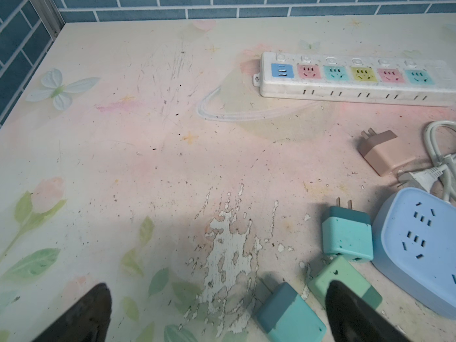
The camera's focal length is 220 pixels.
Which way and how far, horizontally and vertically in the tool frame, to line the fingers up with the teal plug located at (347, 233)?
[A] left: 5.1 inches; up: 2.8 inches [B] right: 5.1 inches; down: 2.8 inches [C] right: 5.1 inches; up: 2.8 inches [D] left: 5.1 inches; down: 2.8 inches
[B] right: 5.1 inches; down: 2.8 inches
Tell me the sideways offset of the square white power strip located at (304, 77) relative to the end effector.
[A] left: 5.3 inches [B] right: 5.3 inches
[B] right: 5.3 inches
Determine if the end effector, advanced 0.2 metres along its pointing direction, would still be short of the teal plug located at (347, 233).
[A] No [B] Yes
[A] No
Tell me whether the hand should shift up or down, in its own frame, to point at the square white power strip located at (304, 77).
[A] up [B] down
[A] up
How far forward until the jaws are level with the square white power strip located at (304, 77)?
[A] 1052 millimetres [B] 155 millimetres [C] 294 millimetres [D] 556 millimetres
[C] 294 millimetres
